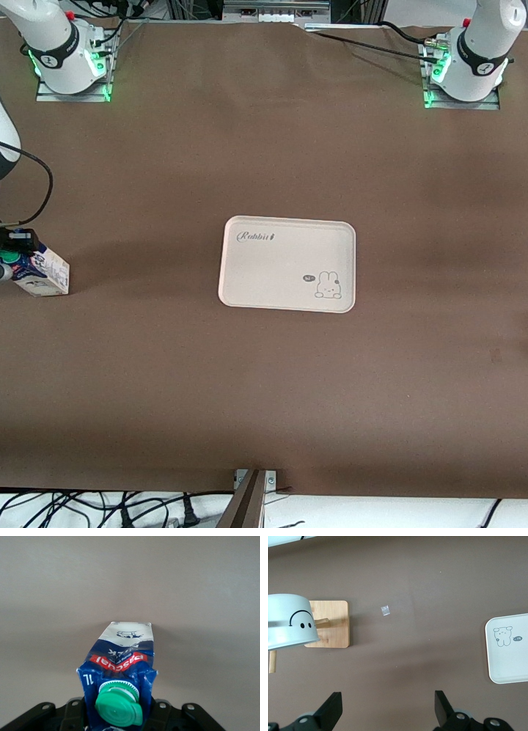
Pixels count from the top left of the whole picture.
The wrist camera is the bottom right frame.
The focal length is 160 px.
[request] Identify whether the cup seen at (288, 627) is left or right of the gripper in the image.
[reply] left
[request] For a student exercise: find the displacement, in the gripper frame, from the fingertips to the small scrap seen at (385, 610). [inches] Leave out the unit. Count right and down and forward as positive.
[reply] (-1.4, -4.5, 14.6)
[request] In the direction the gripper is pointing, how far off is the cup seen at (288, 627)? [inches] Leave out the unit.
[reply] 3.9
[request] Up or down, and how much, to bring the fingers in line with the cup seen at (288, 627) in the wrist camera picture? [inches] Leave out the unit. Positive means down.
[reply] -2.6
